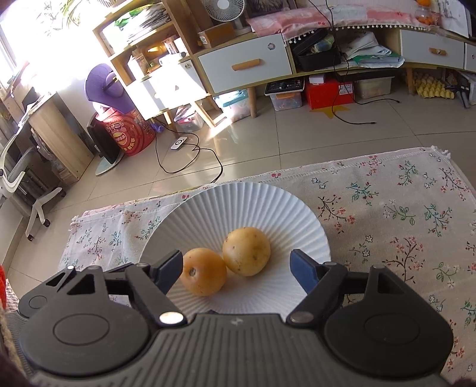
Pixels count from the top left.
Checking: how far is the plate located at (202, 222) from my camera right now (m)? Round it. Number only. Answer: 0.27
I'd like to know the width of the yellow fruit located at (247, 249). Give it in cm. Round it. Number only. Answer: 5
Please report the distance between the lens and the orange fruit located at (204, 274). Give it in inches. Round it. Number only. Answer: 8
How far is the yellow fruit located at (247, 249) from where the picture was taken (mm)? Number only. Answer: 205
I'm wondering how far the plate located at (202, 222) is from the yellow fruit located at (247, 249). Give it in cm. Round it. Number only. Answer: 9
